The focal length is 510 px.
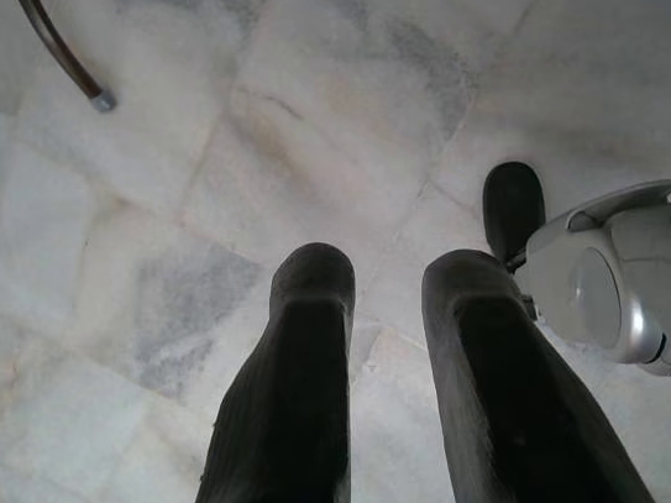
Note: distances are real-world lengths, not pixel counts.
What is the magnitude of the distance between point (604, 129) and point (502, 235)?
164 mm

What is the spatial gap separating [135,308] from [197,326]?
9.0 centimetres

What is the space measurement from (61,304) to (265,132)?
1.230 ft

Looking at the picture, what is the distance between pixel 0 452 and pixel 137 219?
431 mm

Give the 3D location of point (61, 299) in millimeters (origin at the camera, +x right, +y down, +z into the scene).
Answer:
(-376, 66, 700)

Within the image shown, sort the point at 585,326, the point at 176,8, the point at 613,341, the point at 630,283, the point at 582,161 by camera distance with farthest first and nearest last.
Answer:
the point at 176,8 → the point at 582,161 → the point at 585,326 → the point at 613,341 → the point at 630,283

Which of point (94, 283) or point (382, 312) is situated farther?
point (94, 283)

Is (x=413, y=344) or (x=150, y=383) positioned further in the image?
(x=150, y=383)

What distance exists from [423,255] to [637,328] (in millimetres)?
374

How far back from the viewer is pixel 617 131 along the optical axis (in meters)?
0.535

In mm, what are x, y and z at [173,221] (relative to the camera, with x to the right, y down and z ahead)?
(-207, -38, 651)

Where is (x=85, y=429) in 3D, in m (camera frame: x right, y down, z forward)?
(-0.356, 0.254, 0.728)

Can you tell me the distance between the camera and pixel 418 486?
0.649m

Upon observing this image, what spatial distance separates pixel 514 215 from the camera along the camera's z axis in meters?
0.531

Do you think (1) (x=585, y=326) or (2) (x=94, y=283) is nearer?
(1) (x=585, y=326)

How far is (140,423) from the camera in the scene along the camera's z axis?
70.9cm

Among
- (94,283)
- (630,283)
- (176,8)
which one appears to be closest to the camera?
(630,283)

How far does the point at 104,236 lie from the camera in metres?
0.672

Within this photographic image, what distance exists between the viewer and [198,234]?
25.49 inches

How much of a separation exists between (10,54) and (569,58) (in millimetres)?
677

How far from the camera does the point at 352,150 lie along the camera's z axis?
23.38 inches

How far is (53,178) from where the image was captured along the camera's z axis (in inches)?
26.37

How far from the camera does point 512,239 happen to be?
52.7 cm
